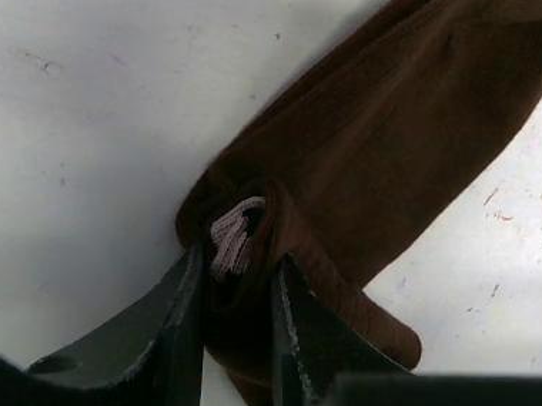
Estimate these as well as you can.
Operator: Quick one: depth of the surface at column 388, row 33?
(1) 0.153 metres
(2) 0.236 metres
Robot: (1)
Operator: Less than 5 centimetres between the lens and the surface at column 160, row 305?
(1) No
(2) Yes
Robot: (1)
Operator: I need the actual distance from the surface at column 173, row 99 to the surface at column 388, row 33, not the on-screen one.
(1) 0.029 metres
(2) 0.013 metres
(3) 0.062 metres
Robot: (3)
